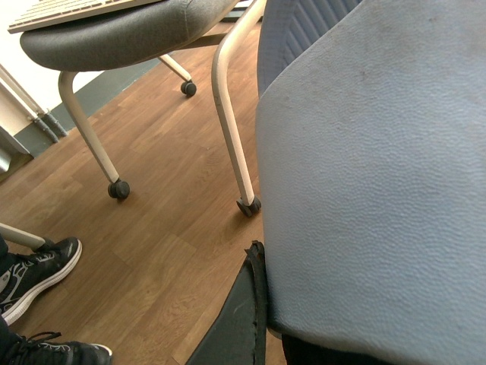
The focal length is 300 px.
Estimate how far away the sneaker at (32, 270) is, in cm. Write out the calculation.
Real span ≈ 10.4 cm
Edge pixels: (19, 255), (47, 287)
Span in the image = √((47 - 19)² + (287 - 255)²) = 43 px
Depth = focal length · real span / span in the image = 300 · 10.4 / 43 = 72.6 cm
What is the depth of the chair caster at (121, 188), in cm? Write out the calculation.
Real span ≈ 5.9 cm
Edge pixels: (108, 188), (129, 188)
Span in the image = 129 - 108 = 21 px
Depth = focal length · real span / span in the image = 300 · 5.9 / 21 = 84.3 cm
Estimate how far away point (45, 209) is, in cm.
100.6
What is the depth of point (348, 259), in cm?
6.1
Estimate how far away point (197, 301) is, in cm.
64.4
